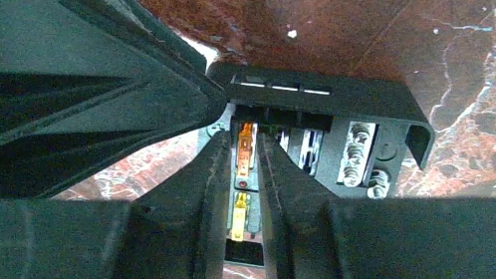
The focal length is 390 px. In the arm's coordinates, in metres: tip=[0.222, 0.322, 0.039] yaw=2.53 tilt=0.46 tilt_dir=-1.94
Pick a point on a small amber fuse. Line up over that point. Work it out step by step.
Small amber fuse: at (245, 139)
Spot straight below the gripper: (233, 131)
Gap right in the picture ≈ 0.005 m
Gap up in the picture ≈ -0.002 m
Picture right, in the arm's axes = (cos(yaw), sin(yaw)) = (cos(2.53), sin(2.53)) = (-0.819, 0.574)
Picture up, in the arm's axes = (-sin(yaw), cos(yaw)) = (-0.574, -0.819)
Move = gap right × picture right + gap up × picture up = 0.005 × (-0.819, 0.574) + (-0.002) × (-0.574, -0.819) = (-0.003, 0.005) m
Target = tip + move = (0.222, 0.322) + (-0.003, 0.005) = (0.219, 0.327) m
Length of the move = √((-0.003)² + 0.005²) = 0.006 m
Already lined up (within 0.02 m)? 0.006 < 0.02, so yes
